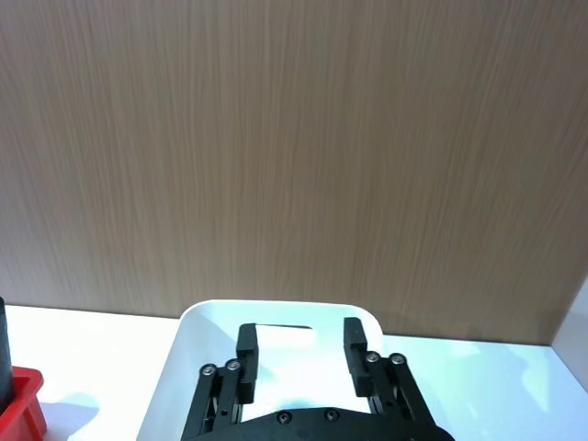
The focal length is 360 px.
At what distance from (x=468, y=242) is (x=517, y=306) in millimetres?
125

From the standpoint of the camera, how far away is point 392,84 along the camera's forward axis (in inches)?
13.42

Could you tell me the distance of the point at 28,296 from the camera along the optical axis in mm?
502

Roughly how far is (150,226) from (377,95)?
0.298m

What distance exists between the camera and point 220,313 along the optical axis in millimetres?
373

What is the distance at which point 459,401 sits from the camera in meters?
0.410

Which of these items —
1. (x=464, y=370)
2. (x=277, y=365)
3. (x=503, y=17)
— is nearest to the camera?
(x=503, y=17)

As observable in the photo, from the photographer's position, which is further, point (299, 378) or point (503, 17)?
point (299, 378)

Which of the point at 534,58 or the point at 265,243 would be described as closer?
the point at 534,58

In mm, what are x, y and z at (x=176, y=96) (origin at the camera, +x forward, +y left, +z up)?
(362, 116, 126)

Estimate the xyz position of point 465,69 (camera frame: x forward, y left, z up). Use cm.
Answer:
(33.1, -15.9, 14.0)

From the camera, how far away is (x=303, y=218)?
0.416 meters

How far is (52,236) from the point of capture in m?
0.451

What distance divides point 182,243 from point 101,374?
177mm

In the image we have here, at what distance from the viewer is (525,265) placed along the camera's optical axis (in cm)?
42.5

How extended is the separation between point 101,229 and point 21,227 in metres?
0.103

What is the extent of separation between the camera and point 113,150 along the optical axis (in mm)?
394

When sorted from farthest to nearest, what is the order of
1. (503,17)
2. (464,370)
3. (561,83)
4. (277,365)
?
1. (464,370)
2. (277,365)
3. (561,83)
4. (503,17)

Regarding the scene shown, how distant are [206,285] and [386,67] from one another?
33.4cm

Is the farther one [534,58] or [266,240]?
[266,240]

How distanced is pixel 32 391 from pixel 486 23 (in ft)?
1.681

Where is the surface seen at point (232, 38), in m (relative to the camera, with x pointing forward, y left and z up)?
(0.333, 0.055, 0.170)

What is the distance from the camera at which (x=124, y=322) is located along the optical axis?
49.7 cm
